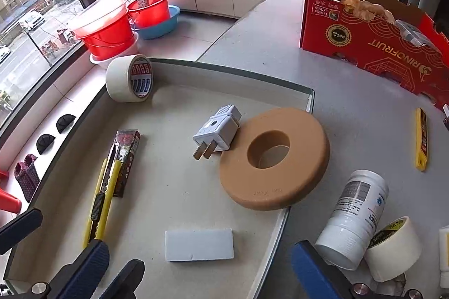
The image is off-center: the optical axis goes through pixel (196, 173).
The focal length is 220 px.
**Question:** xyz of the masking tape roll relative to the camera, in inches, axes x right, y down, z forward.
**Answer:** (-2.7, -3.8, 7.5)

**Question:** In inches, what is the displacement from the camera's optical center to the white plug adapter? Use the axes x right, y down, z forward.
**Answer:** (0.5, -1.2, 6.4)

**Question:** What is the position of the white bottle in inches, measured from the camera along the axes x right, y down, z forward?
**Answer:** (4.1, 1.0, 4.8)

